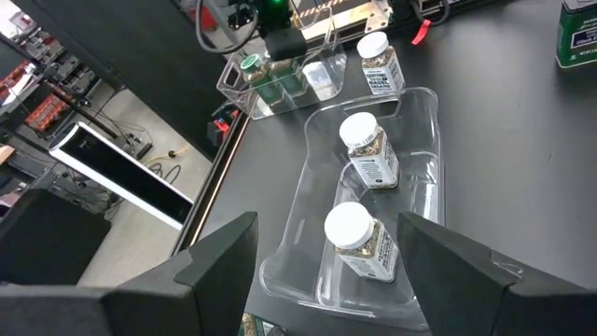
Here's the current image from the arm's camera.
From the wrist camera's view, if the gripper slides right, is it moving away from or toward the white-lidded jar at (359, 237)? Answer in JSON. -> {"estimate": "toward"}
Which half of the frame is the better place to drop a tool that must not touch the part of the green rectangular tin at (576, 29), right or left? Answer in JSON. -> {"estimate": "left"}
